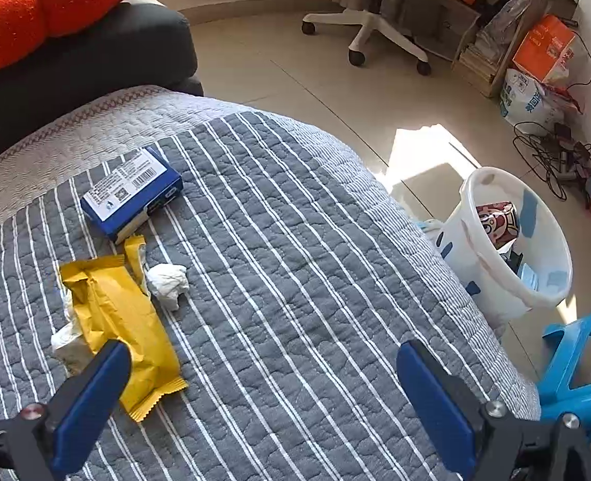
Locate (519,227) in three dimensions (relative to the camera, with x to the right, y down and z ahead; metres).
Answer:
(0.330, -0.023, 0.381)

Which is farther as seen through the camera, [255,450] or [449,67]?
[449,67]

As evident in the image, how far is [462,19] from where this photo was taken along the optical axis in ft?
3.94

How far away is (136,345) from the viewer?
0.622ft

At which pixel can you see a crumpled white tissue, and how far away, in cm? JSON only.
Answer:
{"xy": [168, 282], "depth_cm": 23.5}

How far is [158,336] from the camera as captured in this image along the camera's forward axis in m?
0.21

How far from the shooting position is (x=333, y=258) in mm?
287

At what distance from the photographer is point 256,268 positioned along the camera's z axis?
0.27 meters

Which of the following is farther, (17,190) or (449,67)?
(449,67)

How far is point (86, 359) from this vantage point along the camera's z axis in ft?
0.60

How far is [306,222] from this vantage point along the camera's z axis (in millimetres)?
304

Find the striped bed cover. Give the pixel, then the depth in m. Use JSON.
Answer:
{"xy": [303, 264], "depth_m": 0.281}

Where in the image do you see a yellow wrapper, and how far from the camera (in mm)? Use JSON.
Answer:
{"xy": [121, 316], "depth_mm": 196}

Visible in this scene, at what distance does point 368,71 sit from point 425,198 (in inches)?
24.47

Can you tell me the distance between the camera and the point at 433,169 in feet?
2.62

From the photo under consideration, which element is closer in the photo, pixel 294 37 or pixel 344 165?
pixel 344 165

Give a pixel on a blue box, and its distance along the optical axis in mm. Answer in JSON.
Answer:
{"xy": [132, 200], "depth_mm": 265}

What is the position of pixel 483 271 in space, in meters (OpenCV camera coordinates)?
(0.197, 0.029, 0.290)

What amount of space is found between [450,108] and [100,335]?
1.23 meters

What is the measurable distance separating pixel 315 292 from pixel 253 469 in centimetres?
15.3

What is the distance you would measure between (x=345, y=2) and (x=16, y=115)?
5.400ft
